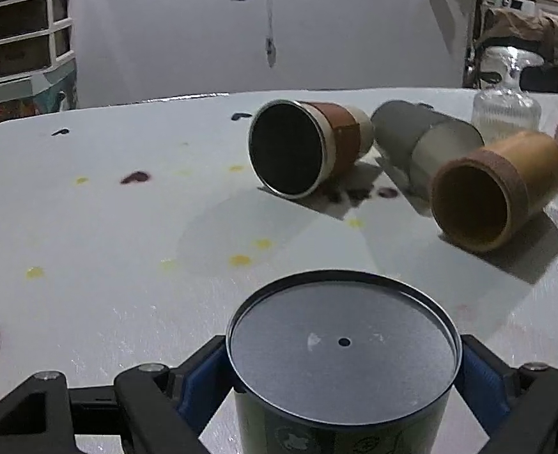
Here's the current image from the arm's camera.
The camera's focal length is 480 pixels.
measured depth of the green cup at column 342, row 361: 12 cm
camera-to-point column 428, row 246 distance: 34 cm
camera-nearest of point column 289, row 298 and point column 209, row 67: point column 289, row 298
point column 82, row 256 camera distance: 34 cm
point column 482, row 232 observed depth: 33 cm
